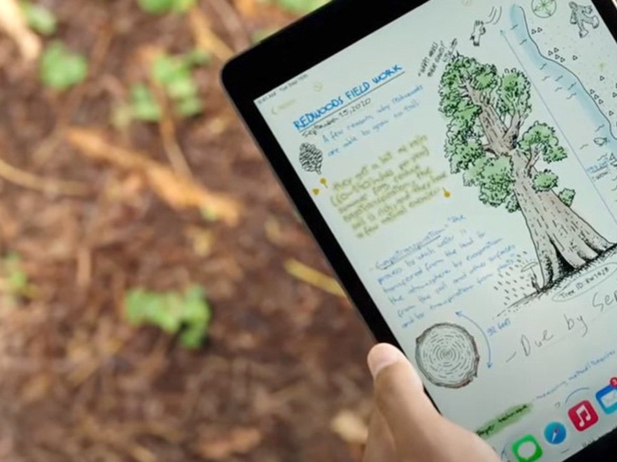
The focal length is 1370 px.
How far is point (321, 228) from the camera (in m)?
0.82
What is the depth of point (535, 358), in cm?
84.3
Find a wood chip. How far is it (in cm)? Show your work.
Pixel: (156, 176)
Opposite edges: (67, 131), (238, 217)
Size in pixels = √((238 − 67)² + (217 − 131)²) = 191 px
Actual size ≈ 16.0 cm
Distance = focal length × actual size ÷ size in pixels = 1370 × 16.0 ÷ 191 = 114.8 cm
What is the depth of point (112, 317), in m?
1.13
